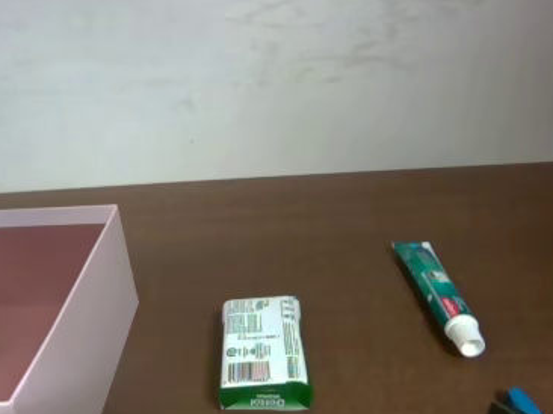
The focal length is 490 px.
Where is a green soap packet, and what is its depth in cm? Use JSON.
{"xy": [263, 384], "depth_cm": 29.1}
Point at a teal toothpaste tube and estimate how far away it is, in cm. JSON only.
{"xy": [452, 313], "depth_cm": 34.0}
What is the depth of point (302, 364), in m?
0.30
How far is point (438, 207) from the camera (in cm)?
51.1
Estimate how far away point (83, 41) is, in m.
0.55
